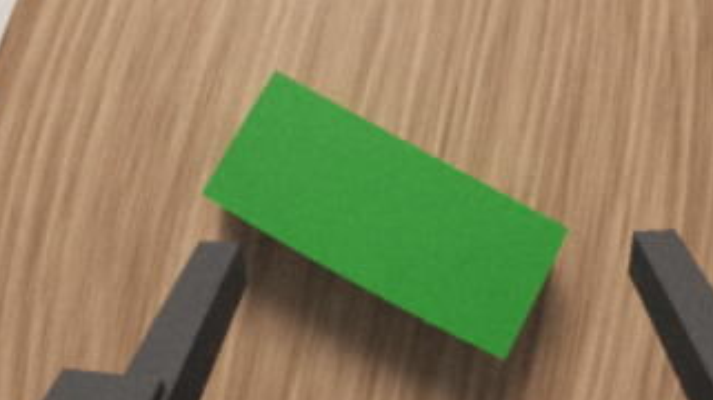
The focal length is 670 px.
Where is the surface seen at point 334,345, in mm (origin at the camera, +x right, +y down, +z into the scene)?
(-9, 54, 244)

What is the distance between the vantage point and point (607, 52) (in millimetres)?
256

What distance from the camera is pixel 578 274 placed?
0.245 meters

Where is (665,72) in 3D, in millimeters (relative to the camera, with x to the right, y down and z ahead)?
(129, -52, 255)

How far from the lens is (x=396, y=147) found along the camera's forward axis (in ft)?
0.739

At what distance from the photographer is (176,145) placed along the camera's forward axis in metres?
0.255

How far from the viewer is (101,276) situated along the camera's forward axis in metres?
0.249

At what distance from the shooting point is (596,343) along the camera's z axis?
24.2 centimetres

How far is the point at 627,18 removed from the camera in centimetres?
25.8

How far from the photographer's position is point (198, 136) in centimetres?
25.5

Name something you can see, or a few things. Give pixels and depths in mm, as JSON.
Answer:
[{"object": "block", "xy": [387, 214], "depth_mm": 223}]
